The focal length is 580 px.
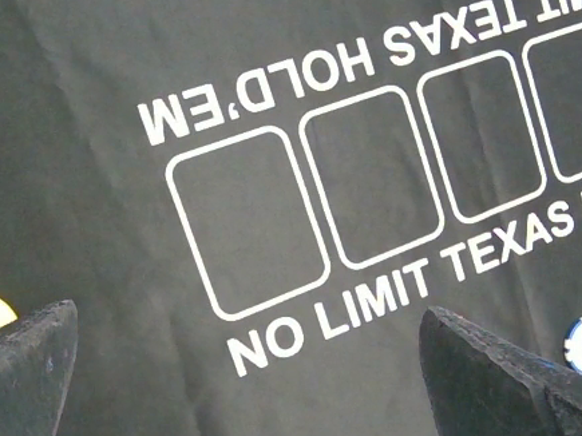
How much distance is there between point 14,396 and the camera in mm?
106

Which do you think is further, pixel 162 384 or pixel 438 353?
pixel 162 384

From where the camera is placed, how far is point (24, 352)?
11.1cm

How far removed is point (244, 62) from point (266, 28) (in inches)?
0.91

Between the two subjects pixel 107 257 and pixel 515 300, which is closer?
pixel 107 257

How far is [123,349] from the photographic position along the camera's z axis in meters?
0.295

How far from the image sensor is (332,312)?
0.333m

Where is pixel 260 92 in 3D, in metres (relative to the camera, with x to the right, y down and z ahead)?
(-0.017, -0.068, 0.320)

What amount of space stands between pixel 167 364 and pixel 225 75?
0.158 meters

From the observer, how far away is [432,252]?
0.353m

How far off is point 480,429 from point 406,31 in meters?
0.284

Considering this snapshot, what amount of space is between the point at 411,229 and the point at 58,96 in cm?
21.0

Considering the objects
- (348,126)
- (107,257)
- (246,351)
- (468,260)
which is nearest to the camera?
(107,257)

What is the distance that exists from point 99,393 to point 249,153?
0.151 metres

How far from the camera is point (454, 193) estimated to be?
1.175 feet

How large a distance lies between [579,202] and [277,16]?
0.752ft

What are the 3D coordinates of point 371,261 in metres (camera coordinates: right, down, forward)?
(0.046, 0.026, 0.341)

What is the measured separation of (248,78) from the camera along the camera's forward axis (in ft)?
1.045

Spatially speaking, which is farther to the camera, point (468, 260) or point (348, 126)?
point (468, 260)

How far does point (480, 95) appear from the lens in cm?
36.5

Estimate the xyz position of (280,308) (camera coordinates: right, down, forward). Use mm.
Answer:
(-6, 51, 323)

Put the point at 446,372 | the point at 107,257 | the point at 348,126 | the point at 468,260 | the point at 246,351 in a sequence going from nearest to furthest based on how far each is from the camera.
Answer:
the point at 446,372 → the point at 107,257 → the point at 246,351 → the point at 348,126 → the point at 468,260

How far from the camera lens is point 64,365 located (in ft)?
0.451
